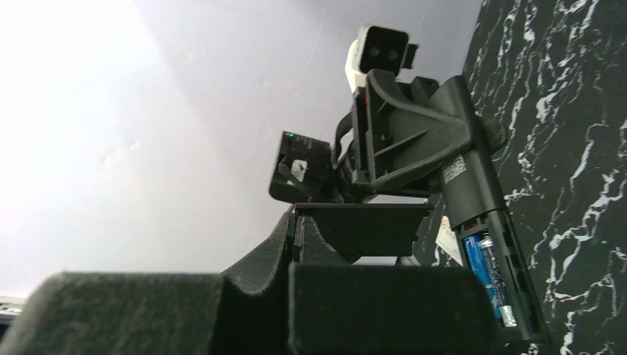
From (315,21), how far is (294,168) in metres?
0.47

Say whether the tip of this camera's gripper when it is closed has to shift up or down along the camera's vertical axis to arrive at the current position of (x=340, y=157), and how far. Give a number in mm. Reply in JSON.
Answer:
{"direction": "up", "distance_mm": 41}

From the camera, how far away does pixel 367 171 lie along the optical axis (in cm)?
24.8

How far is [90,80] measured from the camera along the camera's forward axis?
649 millimetres

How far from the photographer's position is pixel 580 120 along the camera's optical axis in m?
0.40

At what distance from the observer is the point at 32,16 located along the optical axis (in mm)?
611

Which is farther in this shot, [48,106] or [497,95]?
[48,106]

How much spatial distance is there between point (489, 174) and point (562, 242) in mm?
319

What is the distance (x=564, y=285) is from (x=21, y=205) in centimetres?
100.1

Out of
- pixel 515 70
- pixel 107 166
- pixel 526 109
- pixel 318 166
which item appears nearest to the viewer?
pixel 318 166

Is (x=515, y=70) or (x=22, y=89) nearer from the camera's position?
(x=515, y=70)

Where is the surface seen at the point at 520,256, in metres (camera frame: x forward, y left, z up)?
(0.151, -0.098, -0.036)

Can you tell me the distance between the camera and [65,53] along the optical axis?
2.075 feet

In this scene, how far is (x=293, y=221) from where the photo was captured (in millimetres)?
128

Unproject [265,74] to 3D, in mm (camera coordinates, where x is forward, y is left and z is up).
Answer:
(677, 102, 225)

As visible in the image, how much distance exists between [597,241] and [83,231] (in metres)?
0.92

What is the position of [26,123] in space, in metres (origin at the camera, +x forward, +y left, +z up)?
(0.659, 0.598, 0.118)

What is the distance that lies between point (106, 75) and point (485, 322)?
0.80m

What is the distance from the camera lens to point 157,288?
0.106 feet

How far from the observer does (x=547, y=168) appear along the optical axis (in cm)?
43.2

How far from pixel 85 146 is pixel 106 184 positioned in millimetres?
91

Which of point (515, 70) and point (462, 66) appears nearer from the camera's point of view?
point (515, 70)

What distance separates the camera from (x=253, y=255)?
0.09 metres

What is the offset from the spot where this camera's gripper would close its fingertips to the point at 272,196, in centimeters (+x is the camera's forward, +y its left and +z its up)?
(19.2, 3.6, 0.1)

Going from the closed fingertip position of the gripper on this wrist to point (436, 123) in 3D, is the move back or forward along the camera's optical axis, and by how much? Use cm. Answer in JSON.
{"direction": "forward", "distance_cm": 4.8}

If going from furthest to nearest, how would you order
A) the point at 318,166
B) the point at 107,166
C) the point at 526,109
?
the point at 107,166
the point at 526,109
the point at 318,166

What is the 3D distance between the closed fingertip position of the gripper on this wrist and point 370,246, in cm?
4.7
